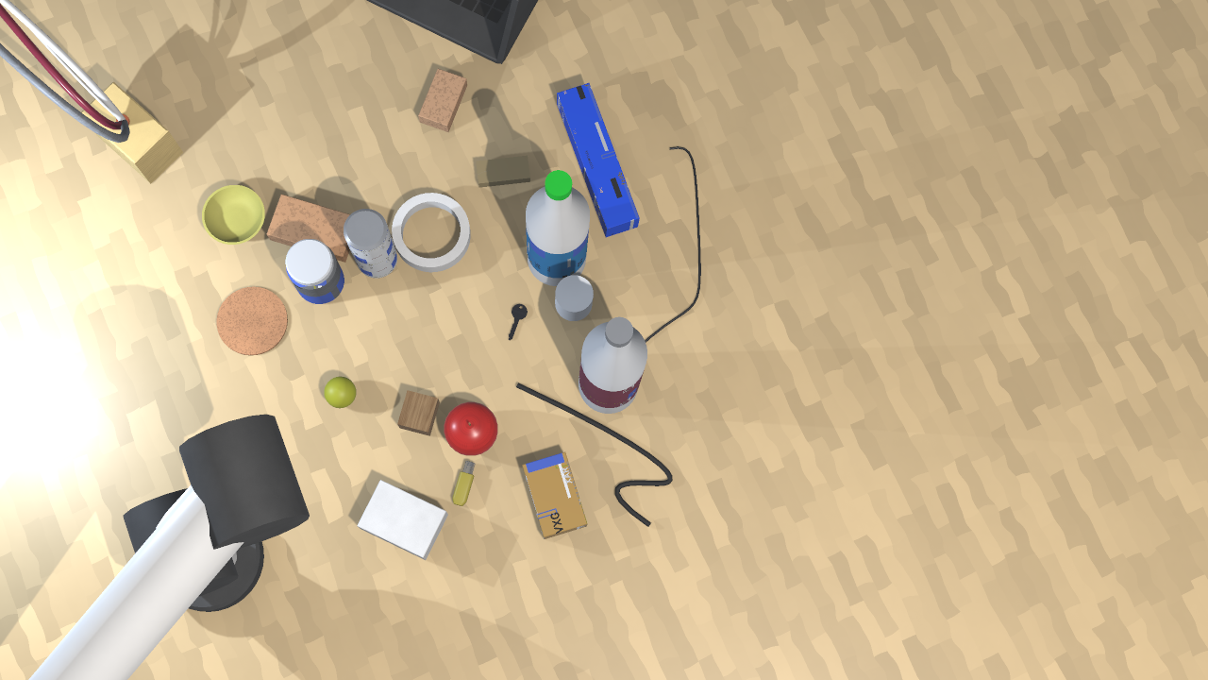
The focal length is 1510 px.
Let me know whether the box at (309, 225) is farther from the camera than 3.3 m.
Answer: No.
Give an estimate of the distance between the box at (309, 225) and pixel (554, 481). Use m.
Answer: ~0.5 m.
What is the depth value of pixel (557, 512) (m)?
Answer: ~1.9 m.
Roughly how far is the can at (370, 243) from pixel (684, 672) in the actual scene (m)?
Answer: ~0.6 m.
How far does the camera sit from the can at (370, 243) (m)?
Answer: ~1.8 m.
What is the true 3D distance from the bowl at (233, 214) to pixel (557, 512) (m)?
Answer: ~0.6 m.
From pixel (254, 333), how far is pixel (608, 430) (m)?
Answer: ~0.5 m.
